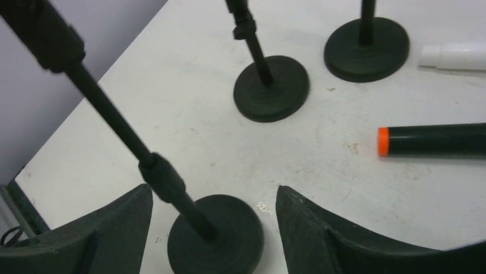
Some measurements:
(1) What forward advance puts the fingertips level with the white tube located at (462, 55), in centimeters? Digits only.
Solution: 21.9
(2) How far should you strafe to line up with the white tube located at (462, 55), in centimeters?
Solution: right by 28.9
